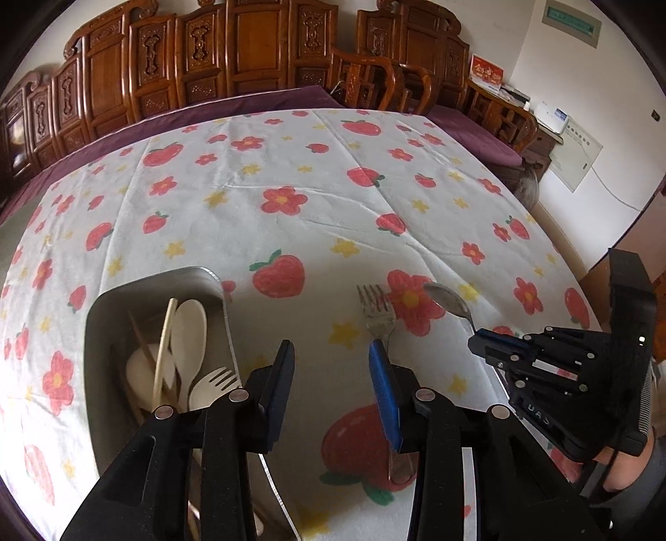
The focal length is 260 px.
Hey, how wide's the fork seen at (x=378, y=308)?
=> 28 millimetres
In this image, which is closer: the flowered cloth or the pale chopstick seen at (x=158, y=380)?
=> The pale chopstick
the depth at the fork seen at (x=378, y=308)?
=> 222 millimetres
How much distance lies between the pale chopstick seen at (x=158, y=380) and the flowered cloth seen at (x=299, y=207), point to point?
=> 229 millimetres
